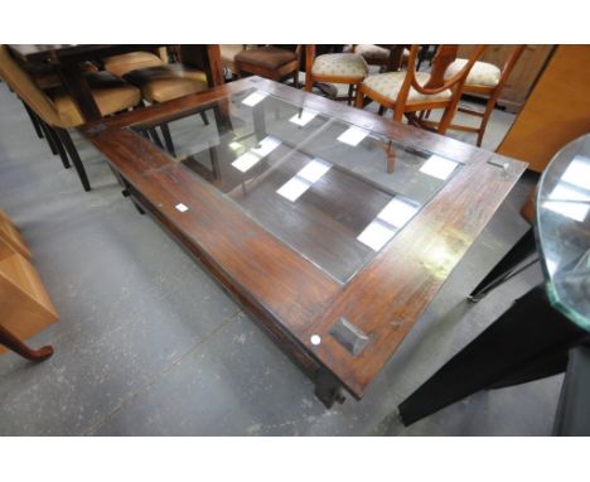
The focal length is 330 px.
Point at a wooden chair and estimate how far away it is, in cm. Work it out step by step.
Position in the image: (420, 87)
Edge pixels: (357, 104), (480, 54)
Size in pixels = √((480 - 357)² + (104 - 54)²) = 133 px
True size ≈ 64.0 cm
Depth = focal length × true size / size in pixels = 330 × 64.0 / 133 = 158.8 cm
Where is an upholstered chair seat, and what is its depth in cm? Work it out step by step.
Position in the image: (102, 95)
Edge pixels: (54, 106), (138, 88)
Size in pixels = √((138 - 54)² + (106 - 88)²) = 86 px
True size ≈ 41.7 cm
Depth = focal length × true size / size in pixels = 330 × 41.7 / 86 = 160.0 cm
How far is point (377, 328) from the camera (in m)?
0.743
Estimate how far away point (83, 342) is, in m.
1.127
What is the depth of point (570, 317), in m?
0.594
